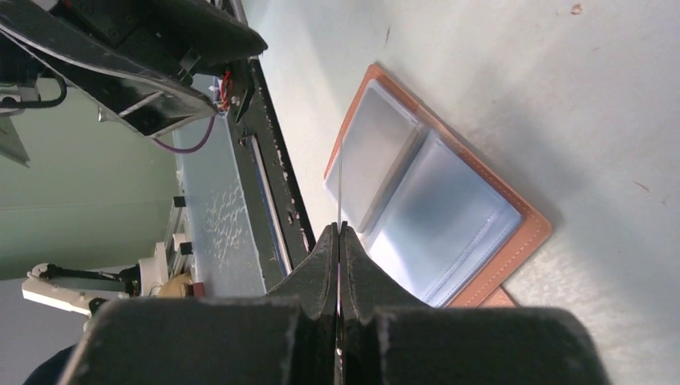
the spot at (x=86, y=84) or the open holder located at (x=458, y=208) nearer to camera The open holder located at (x=458, y=208) is closest.
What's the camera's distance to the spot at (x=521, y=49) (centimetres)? Roughly 15.6 centimetres from the viewpoint.
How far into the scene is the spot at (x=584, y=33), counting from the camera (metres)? Close to 0.135 metres.
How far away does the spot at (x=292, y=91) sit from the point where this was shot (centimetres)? Roughly 34.9 centimetres.
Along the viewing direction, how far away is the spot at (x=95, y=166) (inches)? Depth: 59.0 inches.
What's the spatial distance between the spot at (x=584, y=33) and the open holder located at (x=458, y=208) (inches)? Roughly 3.6 inches in a straight line.
